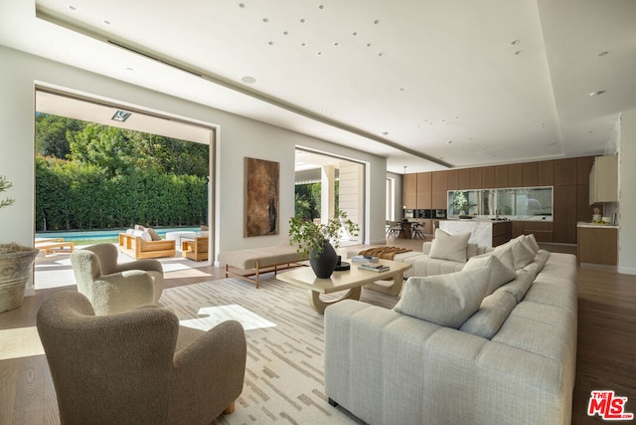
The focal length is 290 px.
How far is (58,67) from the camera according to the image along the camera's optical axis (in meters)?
3.92

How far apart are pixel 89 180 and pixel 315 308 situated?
36.8ft

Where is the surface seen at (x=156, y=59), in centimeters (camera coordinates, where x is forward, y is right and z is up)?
(374, -212, 201)

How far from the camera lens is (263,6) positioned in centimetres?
284

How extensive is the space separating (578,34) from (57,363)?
4796 millimetres

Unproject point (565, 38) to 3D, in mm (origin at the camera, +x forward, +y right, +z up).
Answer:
(3041, 2643, 1854)

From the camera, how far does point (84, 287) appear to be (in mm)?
2646

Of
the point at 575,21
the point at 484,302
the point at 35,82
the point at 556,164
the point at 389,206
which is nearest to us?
the point at 484,302

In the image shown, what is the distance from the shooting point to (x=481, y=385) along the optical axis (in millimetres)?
1113

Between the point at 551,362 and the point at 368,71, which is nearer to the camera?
the point at 551,362

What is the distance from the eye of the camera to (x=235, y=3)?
2.82 meters

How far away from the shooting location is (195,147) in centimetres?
1395

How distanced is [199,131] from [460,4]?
18.1 ft

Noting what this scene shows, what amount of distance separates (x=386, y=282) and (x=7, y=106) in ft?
17.7

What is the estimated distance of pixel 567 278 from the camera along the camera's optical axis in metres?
2.45

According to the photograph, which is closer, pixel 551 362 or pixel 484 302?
pixel 551 362

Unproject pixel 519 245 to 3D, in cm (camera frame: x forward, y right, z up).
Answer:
(293, 207, -34)

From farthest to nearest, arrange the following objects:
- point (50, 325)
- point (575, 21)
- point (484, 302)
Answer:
point (575, 21) → point (484, 302) → point (50, 325)

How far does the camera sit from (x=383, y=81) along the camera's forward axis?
448 centimetres

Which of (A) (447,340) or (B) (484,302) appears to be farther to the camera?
(B) (484,302)

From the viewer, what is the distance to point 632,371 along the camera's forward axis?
2107mm

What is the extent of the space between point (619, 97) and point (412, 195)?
9099 mm

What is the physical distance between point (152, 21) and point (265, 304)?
135 inches
